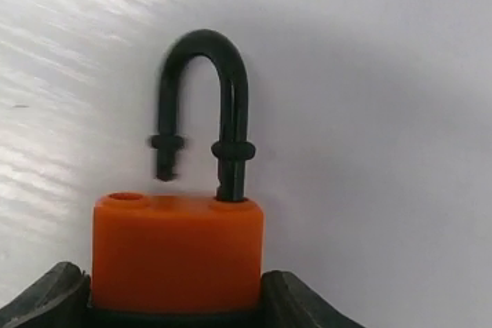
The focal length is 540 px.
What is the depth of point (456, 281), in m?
0.176
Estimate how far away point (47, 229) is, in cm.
16.4
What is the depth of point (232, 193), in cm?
14.1
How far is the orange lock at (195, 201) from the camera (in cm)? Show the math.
Physical span ~ 3.8 cm
Opposite edges: (100, 200), (253, 202)
Span in pixels = sqrt((253 - 100)**2 + (202 - 200)**2) = 153 px
Depth = focal length * physical span / span in pixels = 540 * 3.8 / 153 = 13.4 cm
